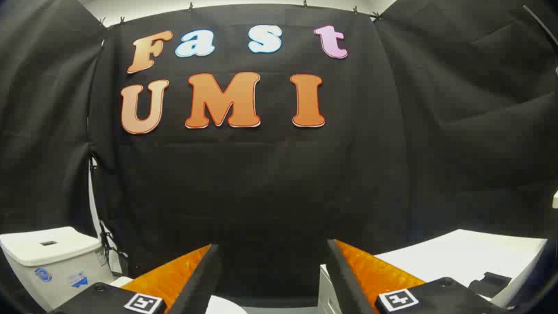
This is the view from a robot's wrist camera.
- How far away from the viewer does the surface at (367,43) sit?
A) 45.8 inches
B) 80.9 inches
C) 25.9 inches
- A) 45.8 inches
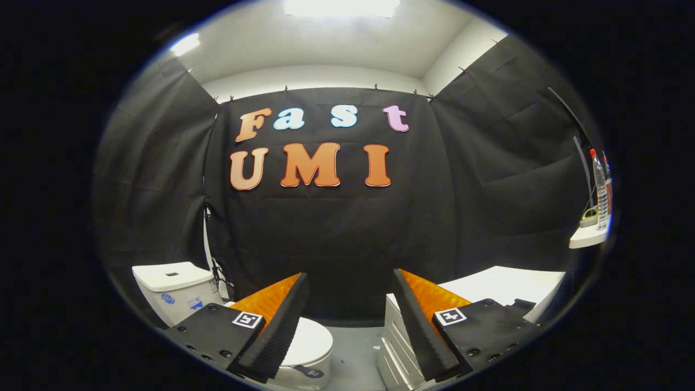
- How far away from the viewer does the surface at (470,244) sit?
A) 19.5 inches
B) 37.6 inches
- B) 37.6 inches
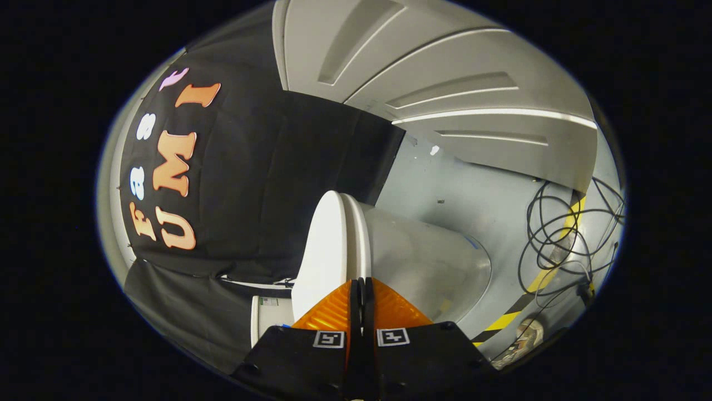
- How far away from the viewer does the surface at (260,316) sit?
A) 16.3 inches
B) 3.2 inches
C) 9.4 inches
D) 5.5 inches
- A) 16.3 inches
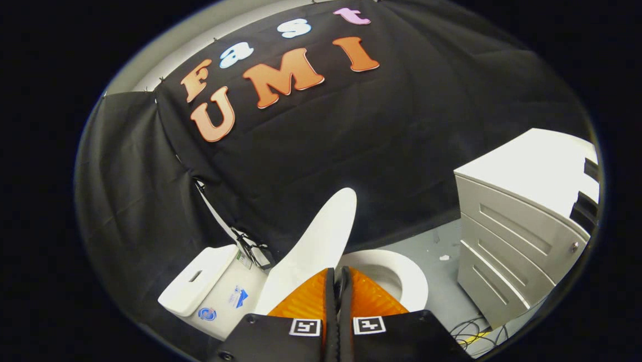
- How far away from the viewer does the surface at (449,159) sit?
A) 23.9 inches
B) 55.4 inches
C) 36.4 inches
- C) 36.4 inches
